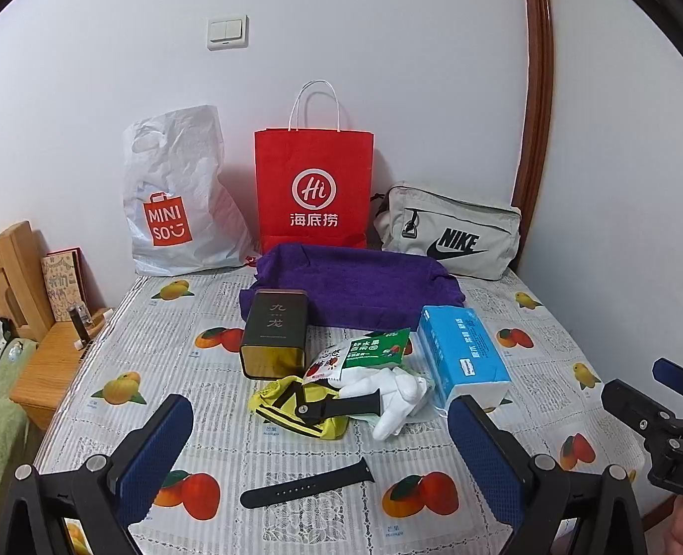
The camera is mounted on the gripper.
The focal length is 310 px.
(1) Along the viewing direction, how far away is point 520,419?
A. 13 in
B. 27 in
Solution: A
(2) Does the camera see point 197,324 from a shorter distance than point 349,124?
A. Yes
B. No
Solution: A
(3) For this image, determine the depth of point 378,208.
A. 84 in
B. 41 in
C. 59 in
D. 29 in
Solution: D
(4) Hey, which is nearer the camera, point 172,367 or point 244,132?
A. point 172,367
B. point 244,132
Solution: A
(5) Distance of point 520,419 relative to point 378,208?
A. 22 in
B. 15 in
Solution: A
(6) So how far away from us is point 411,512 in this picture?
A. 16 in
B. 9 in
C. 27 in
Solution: B
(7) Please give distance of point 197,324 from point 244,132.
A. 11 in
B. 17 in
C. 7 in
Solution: B
